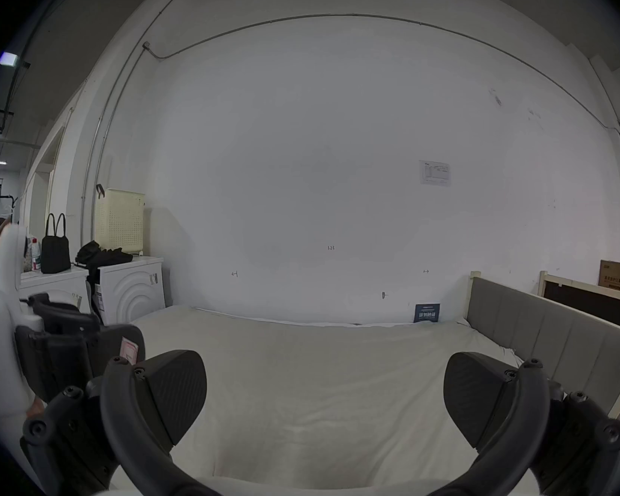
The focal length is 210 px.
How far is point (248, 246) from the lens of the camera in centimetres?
137.0

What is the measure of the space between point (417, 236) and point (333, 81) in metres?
1.246

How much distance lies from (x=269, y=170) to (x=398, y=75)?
120.4 centimetres

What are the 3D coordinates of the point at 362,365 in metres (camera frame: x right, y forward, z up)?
(0.208, 0.759, -0.478)

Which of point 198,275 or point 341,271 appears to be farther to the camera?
point 198,275

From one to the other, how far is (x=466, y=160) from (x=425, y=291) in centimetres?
95.4

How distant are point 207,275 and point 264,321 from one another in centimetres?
56.8

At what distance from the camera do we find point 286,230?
132.7 cm

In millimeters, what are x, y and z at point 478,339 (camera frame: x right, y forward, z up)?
(861, 799, -474)

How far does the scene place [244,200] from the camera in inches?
53.71

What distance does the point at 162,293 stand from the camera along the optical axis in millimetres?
1354

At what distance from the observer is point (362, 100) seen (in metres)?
1.209

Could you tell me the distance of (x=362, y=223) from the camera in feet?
4.112

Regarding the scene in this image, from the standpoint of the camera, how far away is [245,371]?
0.707 meters

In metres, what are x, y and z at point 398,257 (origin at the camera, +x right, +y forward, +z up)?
(0.538, 1.228, -0.055)

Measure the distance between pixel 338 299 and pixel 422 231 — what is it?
2.218 ft

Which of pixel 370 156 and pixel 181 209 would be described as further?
pixel 181 209

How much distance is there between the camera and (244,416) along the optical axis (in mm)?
478

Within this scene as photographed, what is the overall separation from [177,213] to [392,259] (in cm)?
160.5

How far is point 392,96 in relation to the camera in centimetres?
117.2

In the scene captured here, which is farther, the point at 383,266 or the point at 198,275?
the point at 198,275
